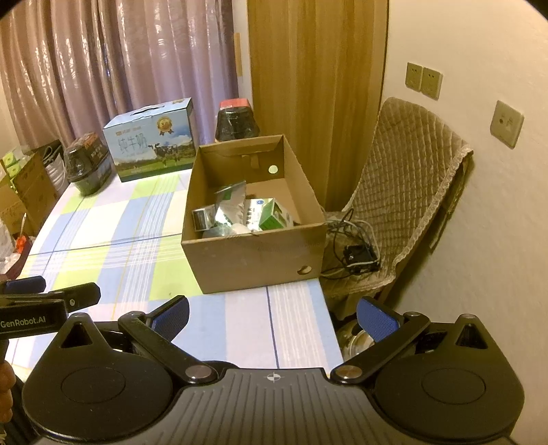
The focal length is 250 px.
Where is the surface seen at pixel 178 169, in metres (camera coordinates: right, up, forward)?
(-0.296, 0.213, 0.753)

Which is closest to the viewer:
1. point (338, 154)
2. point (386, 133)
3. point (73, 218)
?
point (73, 218)

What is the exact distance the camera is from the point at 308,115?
2.868ft

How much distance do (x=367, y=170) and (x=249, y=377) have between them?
3.343 ft

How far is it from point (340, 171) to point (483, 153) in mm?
672

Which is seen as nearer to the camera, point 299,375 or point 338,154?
point 299,375

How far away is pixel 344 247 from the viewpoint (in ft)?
3.045

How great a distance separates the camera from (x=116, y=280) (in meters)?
0.469

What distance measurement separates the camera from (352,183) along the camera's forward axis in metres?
1.144

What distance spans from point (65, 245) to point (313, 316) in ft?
2.194

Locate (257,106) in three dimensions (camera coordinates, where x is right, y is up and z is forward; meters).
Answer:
(-0.054, 0.457, 0.819)

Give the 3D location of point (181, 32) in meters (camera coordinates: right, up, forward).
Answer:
(-0.557, 1.251, 1.115)

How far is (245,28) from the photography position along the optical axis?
0.673m

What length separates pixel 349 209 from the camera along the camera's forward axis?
1.095 metres

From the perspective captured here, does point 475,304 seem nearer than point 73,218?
Yes

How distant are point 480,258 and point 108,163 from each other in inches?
48.05

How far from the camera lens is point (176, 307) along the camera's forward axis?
10.9 centimetres

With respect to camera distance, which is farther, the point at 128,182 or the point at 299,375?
the point at 128,182

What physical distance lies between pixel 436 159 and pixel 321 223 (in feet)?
1.509

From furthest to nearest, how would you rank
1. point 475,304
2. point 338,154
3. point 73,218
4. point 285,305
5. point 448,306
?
point 338,154 → point 448,306 → point 73,218 → point 475,304 → point 285,305

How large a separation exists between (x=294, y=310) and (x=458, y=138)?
0.589m

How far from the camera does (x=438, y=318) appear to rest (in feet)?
2.434

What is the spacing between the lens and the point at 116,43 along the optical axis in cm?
102.8
